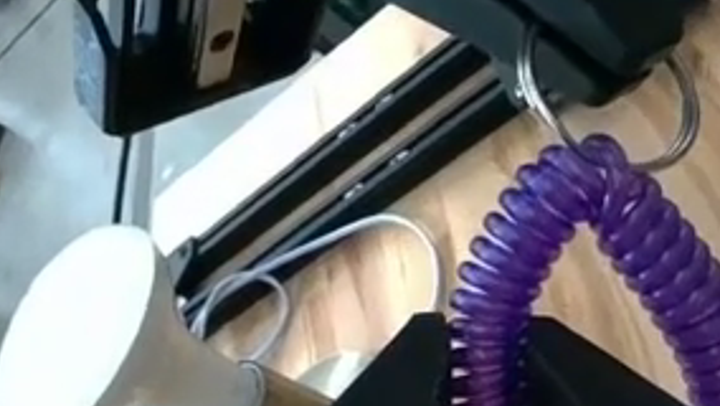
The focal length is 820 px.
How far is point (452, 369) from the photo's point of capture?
0.306 ft

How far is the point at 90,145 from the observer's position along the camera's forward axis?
133.43 inches

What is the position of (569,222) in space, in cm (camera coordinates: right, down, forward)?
(2.5, 0.2, 9.7)

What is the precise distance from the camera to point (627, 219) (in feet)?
0.312

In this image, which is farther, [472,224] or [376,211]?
[376,211]

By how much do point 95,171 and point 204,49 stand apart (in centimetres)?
320.7

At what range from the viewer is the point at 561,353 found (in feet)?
0.297

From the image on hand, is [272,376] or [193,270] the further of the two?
[193,270]

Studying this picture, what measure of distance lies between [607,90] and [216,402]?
29.1cm

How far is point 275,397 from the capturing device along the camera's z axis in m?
0.378

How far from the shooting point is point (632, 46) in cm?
9.4

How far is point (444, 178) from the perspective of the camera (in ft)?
1.568

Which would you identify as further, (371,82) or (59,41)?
(59,41)

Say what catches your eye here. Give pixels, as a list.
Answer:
- metal ring (604, 102)

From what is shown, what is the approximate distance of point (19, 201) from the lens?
3.657 m

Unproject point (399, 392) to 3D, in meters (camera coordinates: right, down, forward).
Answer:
(0.004, 0.019, 0.081)

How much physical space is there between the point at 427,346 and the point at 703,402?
34mm

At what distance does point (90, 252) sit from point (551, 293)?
206mm
